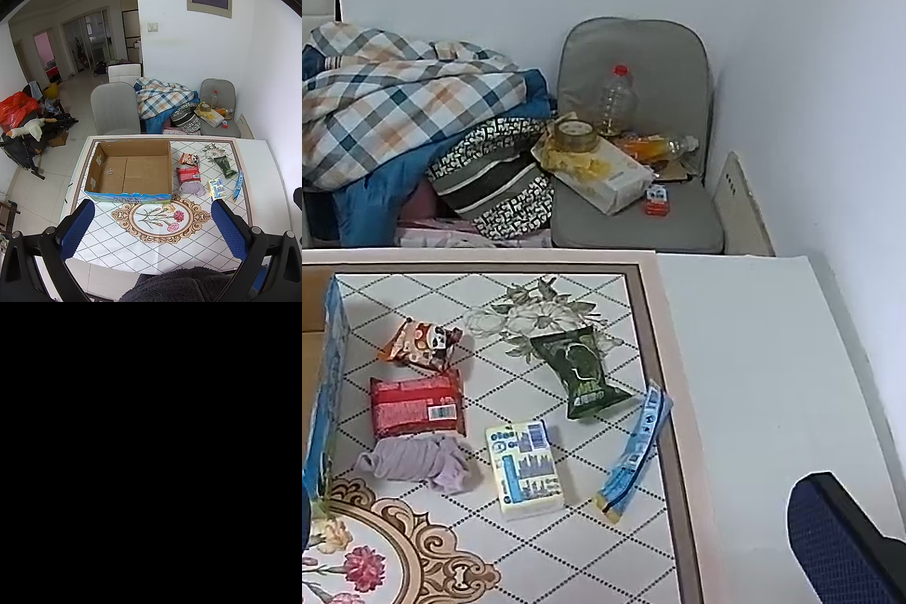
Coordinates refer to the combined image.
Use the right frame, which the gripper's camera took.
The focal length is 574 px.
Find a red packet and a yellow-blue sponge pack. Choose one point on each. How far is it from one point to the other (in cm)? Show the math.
Red packet: pixel (419, 404), depth: about 61.7 cm
Yellow-blue sponge pack: pixel (528, 469), depth: about 55.7 cm
Offset across the image: about 13.4 cm
Depth offset = 61.7 - 55.7 = 6.0 cm
Distance = sqrt(offset across the image^2 + depth offset^2) = sqrt(13.4^2 + 6.0^2) = 14.7 cm
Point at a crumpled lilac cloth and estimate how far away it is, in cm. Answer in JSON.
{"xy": [419, 463], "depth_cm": 59.0}
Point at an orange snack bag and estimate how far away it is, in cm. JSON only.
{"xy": [424, 344], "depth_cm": 64.3}
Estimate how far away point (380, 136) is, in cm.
116.2
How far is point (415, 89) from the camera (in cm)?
117.0
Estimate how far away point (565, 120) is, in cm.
134.9
